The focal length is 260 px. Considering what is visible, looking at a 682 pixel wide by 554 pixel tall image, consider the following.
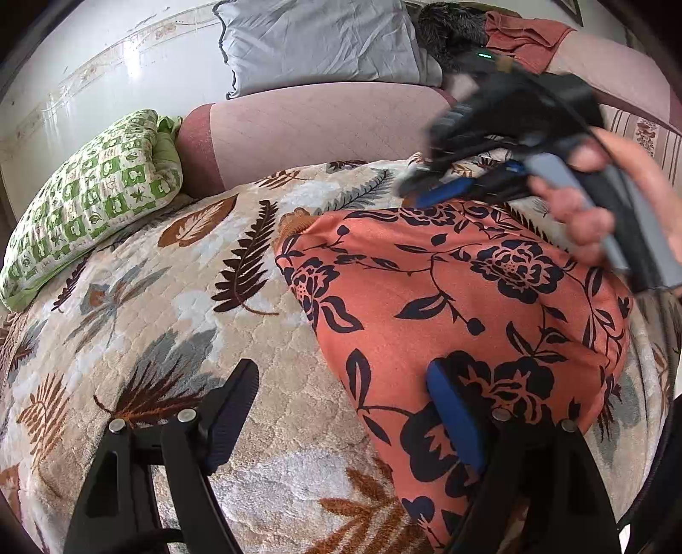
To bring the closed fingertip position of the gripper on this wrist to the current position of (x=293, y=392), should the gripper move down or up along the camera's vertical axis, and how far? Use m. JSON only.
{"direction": "down", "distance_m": 0.033}

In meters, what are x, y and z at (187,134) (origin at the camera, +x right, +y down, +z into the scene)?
(-0.348, -0.364, 0.443)

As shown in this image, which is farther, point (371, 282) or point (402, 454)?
point (371, 282)

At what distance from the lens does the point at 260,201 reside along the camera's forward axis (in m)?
0.396

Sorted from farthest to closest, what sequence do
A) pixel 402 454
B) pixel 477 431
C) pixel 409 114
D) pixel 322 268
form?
pixel 409 114 → pixel 322 268 → pixel 402 454 → pixel 477 431

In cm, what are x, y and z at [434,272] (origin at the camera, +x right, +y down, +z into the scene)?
(6.4, -1.3, 16.7)

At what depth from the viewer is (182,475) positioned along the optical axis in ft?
0.149

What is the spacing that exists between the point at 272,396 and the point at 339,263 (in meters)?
0.103

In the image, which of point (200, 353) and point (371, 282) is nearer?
point (371, 282)

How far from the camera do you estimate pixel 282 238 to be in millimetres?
240

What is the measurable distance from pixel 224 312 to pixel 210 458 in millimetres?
180

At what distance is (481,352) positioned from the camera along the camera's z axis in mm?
121

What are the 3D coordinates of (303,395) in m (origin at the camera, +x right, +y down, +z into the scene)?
(-0.024, 0.068, 0.163)

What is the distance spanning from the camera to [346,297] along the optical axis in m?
0.155

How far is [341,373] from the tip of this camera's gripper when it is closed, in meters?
0.010

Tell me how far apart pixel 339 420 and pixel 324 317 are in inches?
2.56

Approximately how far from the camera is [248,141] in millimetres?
468

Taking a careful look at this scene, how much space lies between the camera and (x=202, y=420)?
0.225 ft

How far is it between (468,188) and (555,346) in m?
0.152

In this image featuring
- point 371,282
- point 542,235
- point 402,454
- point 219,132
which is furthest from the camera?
point 219,132

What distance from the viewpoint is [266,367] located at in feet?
0.596

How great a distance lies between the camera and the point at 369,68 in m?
0.522

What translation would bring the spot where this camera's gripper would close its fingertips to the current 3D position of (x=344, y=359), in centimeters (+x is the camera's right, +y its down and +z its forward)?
(0.3, 0.1, 0.5)

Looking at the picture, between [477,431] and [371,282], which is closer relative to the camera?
[477,431]

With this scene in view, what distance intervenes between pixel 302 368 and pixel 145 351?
5.97 inches

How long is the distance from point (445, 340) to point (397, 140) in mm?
596

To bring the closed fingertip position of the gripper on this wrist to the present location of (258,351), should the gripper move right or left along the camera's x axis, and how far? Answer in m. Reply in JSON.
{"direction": "left", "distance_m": 0.062}
